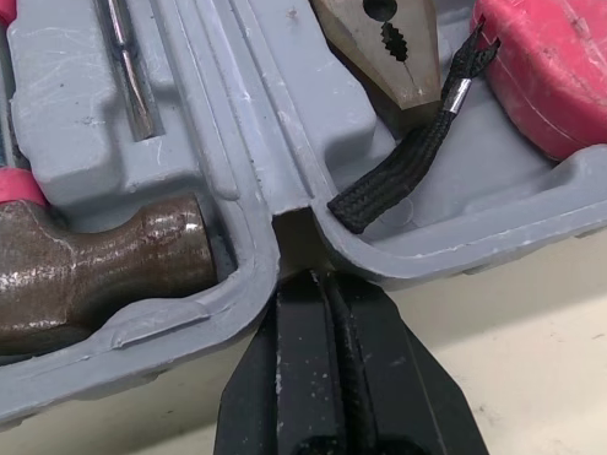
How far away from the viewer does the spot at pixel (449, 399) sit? ~6.7 centimetres.
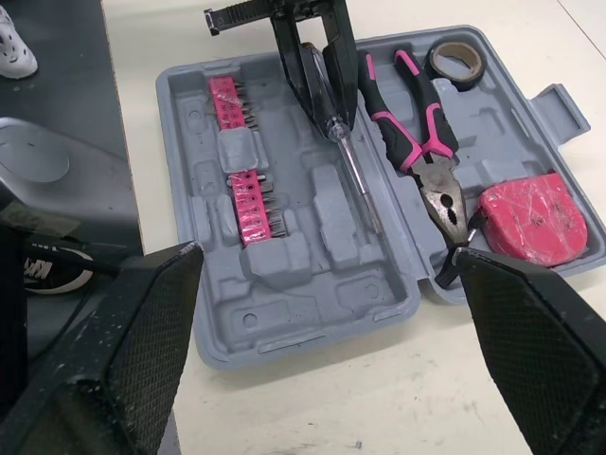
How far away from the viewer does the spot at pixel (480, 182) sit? ~23.6 centimetres.
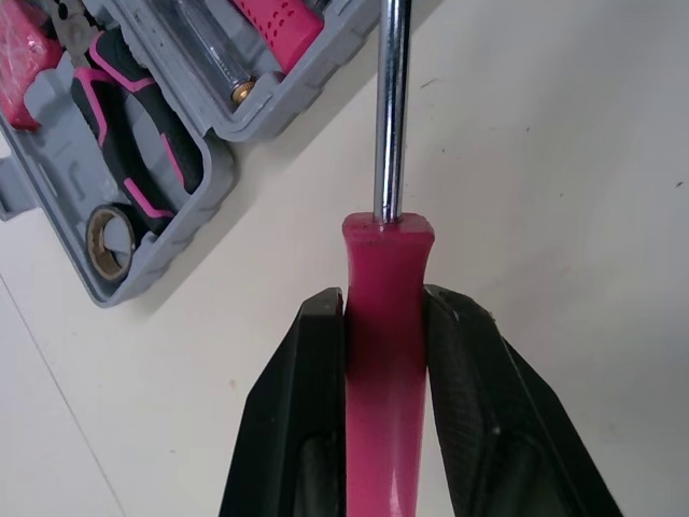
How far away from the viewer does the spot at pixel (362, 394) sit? ~9.4 centimetres.
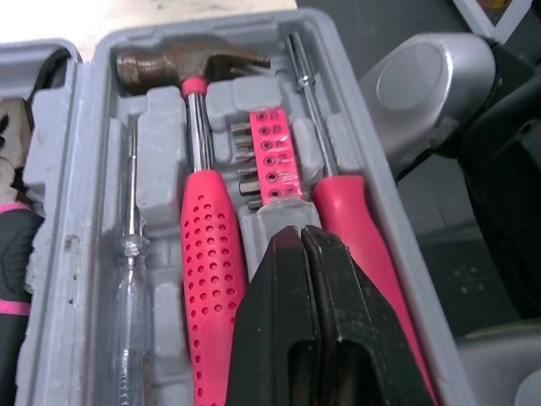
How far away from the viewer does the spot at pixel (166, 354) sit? ~10.8 centimetres.
